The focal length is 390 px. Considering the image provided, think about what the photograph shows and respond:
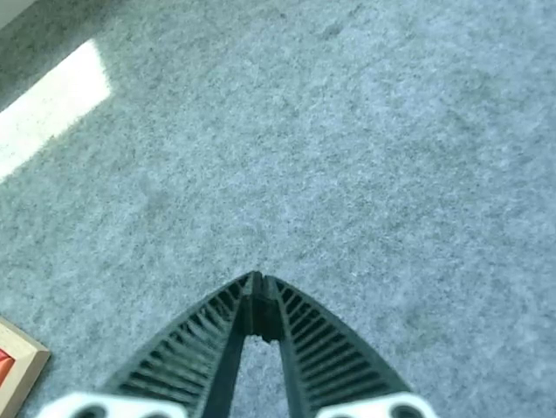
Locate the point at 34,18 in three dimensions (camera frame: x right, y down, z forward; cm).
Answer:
(-21.3, -16.6, 34.8)

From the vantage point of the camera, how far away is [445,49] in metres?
0.199

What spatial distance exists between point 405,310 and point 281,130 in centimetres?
11.0

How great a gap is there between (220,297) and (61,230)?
0.160m

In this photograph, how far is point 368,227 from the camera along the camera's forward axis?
6.80 inches

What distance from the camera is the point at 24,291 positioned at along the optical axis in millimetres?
220

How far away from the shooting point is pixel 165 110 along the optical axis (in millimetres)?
245

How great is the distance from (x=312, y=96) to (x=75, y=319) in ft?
0.552

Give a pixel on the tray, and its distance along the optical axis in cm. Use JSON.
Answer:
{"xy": [15, 371], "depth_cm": 18.9}

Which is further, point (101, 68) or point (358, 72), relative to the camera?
point (101, 68)

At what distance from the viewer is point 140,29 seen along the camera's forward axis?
0.953 ft

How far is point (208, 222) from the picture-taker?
201 millimetres

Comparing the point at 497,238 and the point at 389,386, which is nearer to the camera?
the point at 389,386

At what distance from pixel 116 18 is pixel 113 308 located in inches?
8.96

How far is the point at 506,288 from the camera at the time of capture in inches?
5.81

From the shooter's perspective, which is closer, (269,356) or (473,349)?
(473,349)

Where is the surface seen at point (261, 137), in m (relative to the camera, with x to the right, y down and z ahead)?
(-0.009, -0.038, 0.213)

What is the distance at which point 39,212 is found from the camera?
24.2cm
